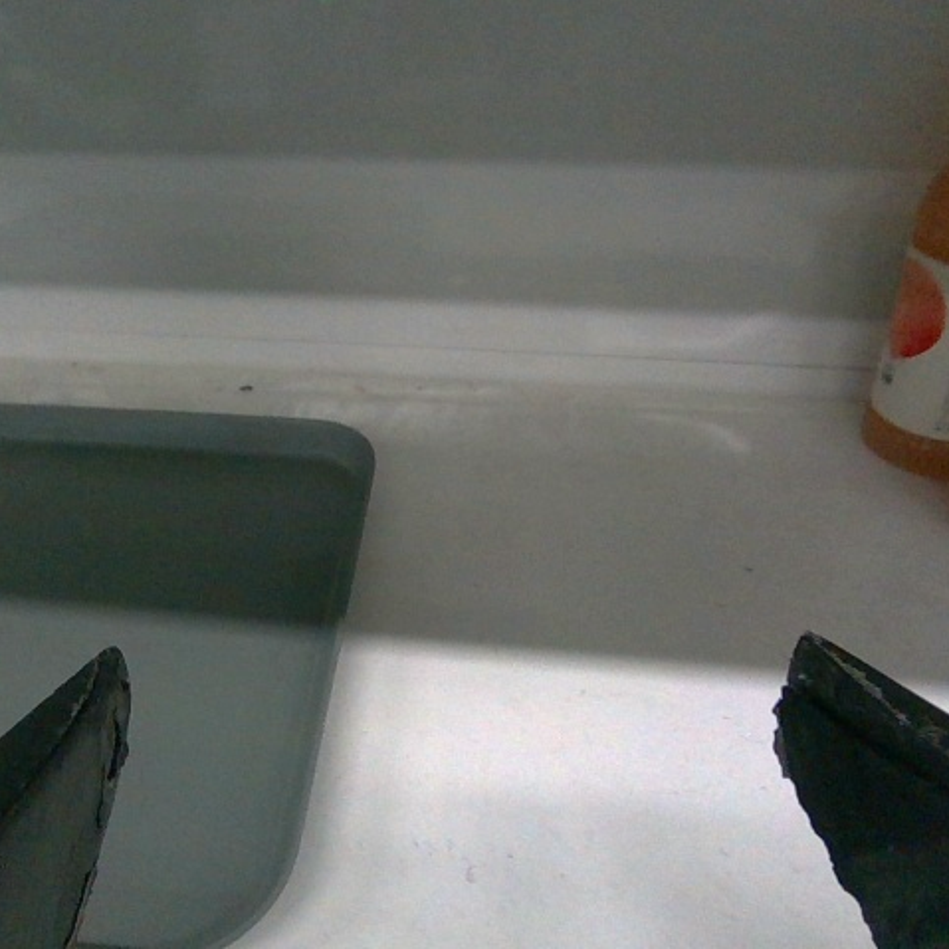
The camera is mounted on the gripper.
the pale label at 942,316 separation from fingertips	35.1 cm
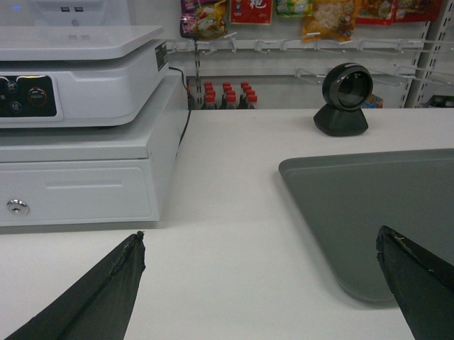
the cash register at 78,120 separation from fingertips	24.1 cm
